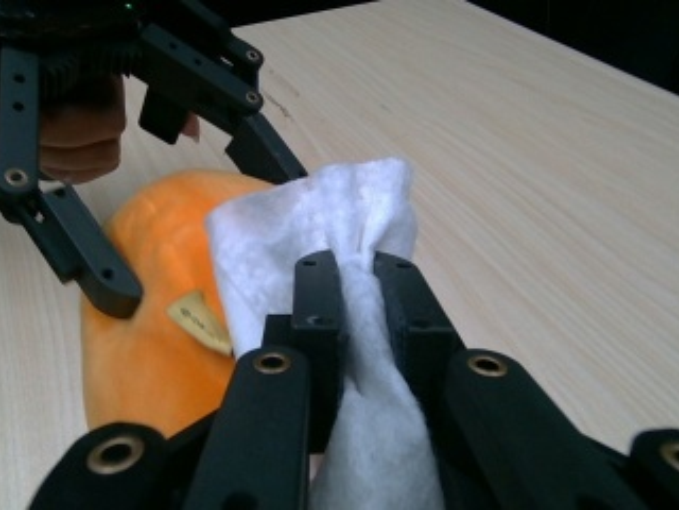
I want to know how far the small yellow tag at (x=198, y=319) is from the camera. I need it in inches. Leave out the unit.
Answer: 4
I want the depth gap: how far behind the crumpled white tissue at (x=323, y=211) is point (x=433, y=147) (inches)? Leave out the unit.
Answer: 10
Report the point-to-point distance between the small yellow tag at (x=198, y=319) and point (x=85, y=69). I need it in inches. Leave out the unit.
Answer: 5
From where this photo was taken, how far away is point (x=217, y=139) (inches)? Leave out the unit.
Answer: 14
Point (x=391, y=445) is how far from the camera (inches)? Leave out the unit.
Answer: 3
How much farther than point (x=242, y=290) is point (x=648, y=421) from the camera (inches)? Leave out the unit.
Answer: 5
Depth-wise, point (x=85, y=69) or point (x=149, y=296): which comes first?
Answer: point (x=149, y=296)
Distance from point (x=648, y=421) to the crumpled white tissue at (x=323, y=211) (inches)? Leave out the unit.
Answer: 8
